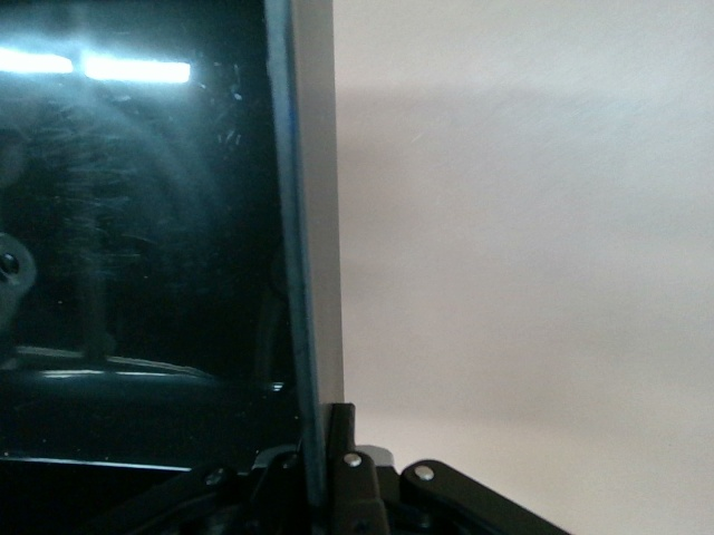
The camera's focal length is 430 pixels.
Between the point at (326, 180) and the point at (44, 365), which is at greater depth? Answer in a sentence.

Of the point at (326, 180) and the point at (44, 365), the one sitting further away is the point at (44, 365).

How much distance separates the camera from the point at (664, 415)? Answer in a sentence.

Looking through the camera, the point at (664, 415) is about 365 millimetres away.

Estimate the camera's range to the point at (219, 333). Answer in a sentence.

Measured from the camera, the point at (219, 333) is 209 millimetres away.

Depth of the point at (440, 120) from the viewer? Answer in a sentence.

The image puts the point at (440, 120) at a depth of 312 millimetres.

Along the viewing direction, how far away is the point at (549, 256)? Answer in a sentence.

From the viewpoint of this photo, the point at (549, 256) is 334 millimetres away.

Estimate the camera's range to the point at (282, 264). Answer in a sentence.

The image puts the point at (282, 264) at a depth of 196 millimetres.

